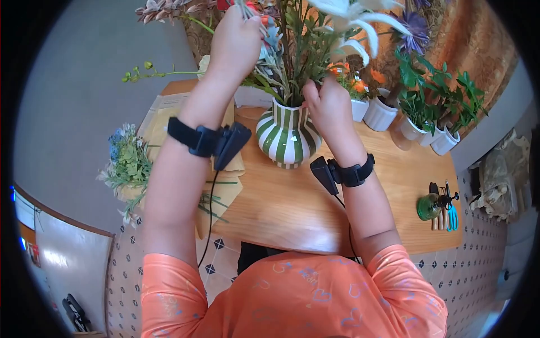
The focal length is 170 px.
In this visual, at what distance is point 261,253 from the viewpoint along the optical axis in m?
0.575

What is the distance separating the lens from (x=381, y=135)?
1.690ft

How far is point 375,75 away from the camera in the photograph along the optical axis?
379 mm

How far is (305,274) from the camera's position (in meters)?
0.241

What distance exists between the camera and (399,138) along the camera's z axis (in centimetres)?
50.5

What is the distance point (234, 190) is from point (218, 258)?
0.834m

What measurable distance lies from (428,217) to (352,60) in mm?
976

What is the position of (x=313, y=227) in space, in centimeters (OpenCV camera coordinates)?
(8.3, 14.3, 39.0)

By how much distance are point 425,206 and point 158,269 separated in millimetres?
623

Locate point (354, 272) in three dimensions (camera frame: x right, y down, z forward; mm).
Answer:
(120, 167, 219)

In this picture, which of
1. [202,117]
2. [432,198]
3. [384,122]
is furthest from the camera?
[384,122]

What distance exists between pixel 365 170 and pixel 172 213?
273 millimetres

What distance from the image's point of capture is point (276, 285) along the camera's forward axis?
212 millimetres

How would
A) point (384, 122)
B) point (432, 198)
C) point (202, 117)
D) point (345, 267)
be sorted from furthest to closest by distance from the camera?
point (384, 122) > point (432, 198) > point (345, 267) > point (202, 117)

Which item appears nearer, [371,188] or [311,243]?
[371,188]

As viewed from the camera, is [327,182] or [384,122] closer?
[327,182]

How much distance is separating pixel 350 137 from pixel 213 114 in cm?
18.1

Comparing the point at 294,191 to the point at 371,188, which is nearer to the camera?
the point at 371,188

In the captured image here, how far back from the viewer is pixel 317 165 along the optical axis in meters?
0.276

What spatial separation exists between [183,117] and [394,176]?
536mm

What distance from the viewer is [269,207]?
0.405 meters

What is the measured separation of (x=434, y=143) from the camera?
47.1 cm

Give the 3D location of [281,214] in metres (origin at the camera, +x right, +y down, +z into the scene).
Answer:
(0.007, 0.112, 0.398)
